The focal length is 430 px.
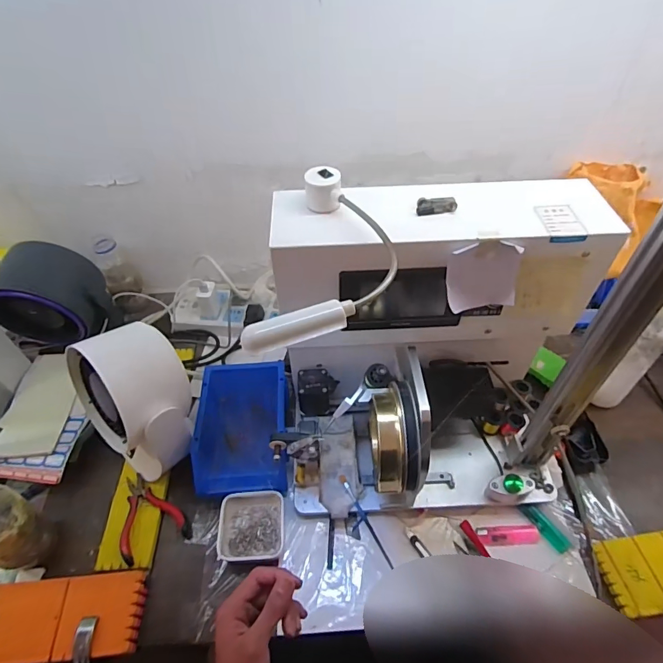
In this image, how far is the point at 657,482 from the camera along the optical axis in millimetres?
590

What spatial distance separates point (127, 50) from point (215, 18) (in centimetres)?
14.9

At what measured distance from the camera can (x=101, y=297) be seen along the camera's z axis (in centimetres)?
74.3

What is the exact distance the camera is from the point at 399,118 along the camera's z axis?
682 millimetres

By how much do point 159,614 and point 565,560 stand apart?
19.61 inches

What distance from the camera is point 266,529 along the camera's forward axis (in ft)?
1.845

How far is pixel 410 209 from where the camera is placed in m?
0.451

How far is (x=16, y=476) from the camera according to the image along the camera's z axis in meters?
0.601

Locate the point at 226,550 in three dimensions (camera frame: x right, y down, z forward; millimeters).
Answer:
(-133, 277, 544)

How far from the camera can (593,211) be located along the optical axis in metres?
0.441

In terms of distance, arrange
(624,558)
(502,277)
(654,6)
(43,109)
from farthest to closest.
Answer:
(43,109) → (654,6) → (624,558) → (502,277)

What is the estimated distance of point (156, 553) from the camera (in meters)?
0.558

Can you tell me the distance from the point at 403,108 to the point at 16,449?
0.784 meters

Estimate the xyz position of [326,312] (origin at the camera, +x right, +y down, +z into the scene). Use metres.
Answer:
(-0.003, -0.014, 0.315)

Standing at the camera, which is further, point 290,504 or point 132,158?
point 132,158

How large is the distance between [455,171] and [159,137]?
0.505 meters

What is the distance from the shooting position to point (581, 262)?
0.439 metres

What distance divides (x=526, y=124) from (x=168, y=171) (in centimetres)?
60.7

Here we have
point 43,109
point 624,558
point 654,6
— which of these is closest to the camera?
point 624,558

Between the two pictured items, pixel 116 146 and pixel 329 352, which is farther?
pixel 116 146

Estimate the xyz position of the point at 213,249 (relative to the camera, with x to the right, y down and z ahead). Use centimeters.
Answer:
(-22.9, -16.0, 83.4)

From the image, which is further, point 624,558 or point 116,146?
point 116,146

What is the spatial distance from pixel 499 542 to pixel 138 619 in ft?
1.461
